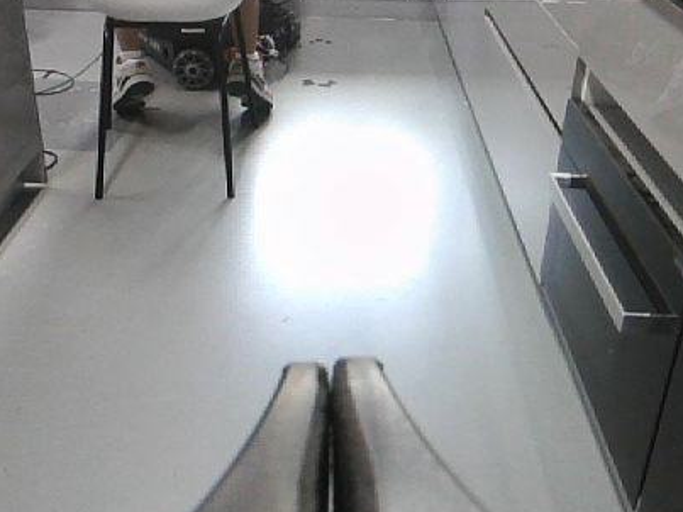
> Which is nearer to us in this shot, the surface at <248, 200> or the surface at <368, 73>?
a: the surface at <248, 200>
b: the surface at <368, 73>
a
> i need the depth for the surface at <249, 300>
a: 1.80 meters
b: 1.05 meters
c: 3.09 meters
a
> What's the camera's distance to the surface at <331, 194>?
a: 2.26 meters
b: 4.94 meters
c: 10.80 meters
a
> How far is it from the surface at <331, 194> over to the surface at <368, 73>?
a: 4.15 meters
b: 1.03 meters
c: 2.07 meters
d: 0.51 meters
b
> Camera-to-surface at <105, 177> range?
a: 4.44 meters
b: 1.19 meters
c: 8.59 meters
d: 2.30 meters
d
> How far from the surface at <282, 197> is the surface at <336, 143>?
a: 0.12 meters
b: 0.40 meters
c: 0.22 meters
b
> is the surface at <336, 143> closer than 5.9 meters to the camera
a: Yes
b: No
a
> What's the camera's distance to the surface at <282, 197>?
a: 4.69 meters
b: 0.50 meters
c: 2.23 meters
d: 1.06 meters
c
